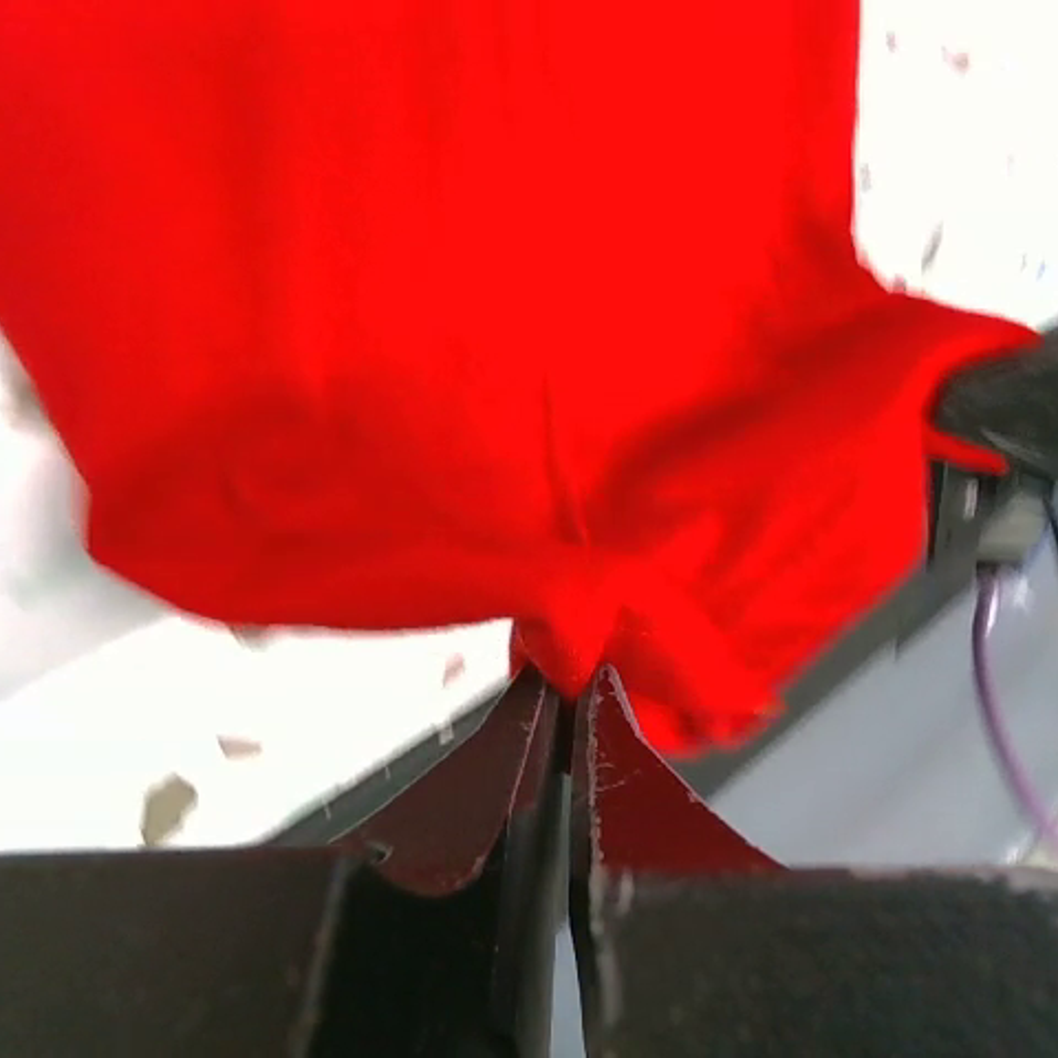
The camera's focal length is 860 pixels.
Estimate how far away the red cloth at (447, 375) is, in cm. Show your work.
Actual span ~ 17.9 cm
Edge pixels: (31, 375), (942, 375)
Span in pixels = 942 - 31 = 911 px
Distance from the camera = focal length * actual span / span in pixels = 860 * 17.9 / 911 = 16.9 cm
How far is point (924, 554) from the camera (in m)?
0.38
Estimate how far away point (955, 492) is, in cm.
36.5
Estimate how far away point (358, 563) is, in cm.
17.4
